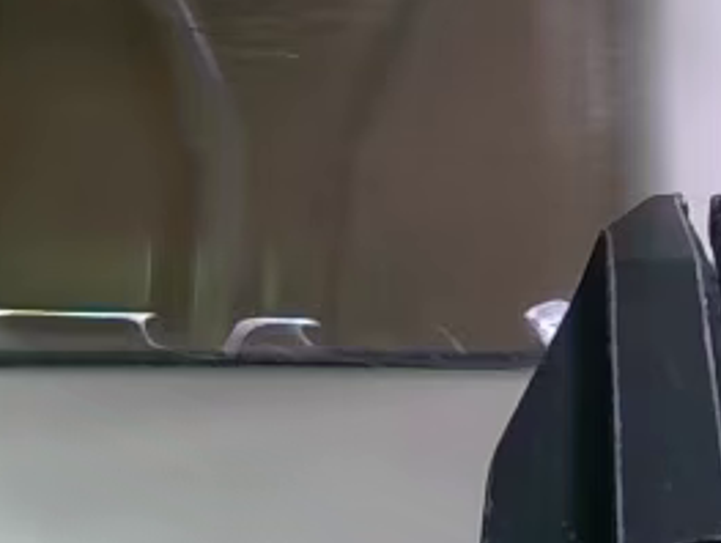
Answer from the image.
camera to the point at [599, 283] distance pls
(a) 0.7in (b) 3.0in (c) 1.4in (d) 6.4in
b
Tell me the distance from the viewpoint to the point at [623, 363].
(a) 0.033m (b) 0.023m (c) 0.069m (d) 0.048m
c
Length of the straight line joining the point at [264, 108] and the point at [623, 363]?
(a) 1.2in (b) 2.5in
b
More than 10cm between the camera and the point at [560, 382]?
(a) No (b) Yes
a
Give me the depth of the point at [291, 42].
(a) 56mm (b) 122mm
b
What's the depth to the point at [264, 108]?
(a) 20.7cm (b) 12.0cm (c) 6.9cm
b
